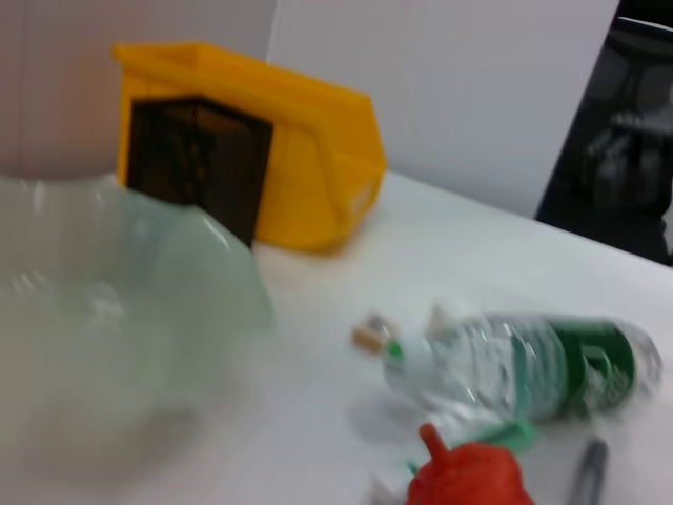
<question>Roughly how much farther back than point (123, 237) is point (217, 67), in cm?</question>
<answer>20.8 cm more distance.</answer>
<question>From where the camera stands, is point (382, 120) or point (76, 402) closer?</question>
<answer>The closer one is point (76, 402).</answer>
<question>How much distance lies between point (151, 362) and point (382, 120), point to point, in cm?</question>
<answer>Estimated: 57.0 cm.</answer>
